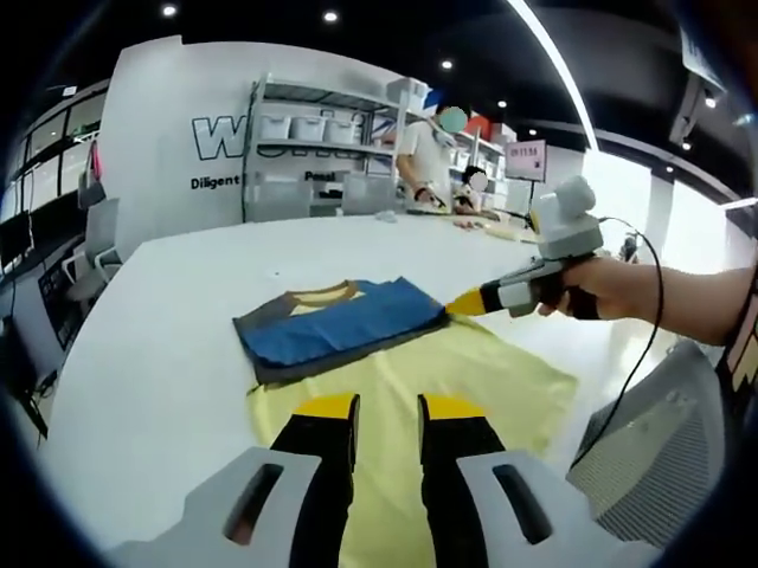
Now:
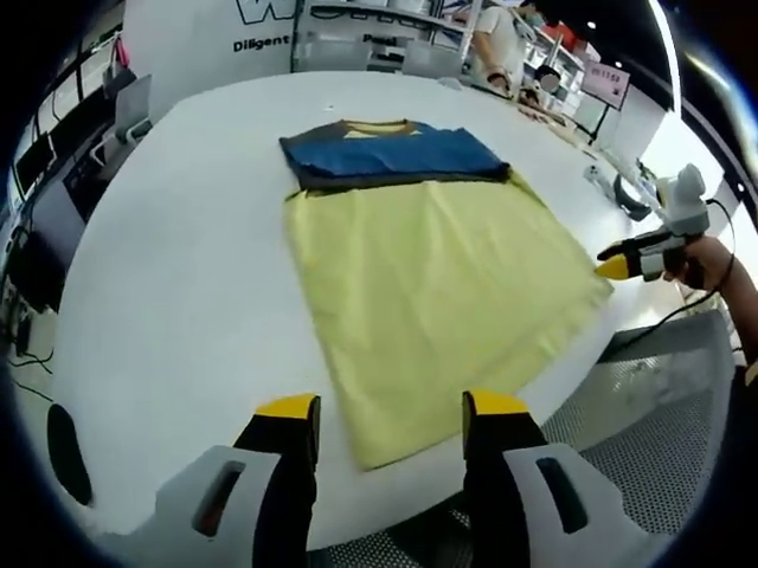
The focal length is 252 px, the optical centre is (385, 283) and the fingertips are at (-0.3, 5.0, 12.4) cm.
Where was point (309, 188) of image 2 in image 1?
[266, 382]
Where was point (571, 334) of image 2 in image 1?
[542, 447]
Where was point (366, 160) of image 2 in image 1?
[314, 341]
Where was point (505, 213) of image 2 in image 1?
[451, 360]
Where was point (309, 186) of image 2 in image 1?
[265, 380]
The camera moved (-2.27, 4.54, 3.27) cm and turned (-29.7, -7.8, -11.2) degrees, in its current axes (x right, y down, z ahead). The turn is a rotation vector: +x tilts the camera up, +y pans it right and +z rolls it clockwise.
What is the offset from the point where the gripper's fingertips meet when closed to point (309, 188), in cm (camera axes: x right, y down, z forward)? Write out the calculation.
Same point in image 1: (266, 382)
Lens distortion: too large to triangulate
Depth by eye ≈ 23.2 cm
Right of the camera ≈ -7.6 cm
Down from the camera ≈ -9.5 cm
Offset = (right, down, depth) - fingertips = (-7.6, -9.5, 23.2) - (-0.3, 5.0, 12.4) = (-7.3, -14.5, 10.8) cm
Between the fingers? no
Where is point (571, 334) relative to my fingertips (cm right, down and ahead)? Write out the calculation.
Same point in image 1: (542, 447)
Lens distortion: too large to triangulate
Depth by eye ≈ 19.3 cm
Right of the camera ≈ 18.2 cm
Down from the camera ≈ 5.0 cm
Offset = (right, down, depth) - fingertips = (18.2, 5.0, 19.3) - (-0.3, 5.0, 12.4) = (18.5, 0.0, 6.9) cm
Between the fingers? no
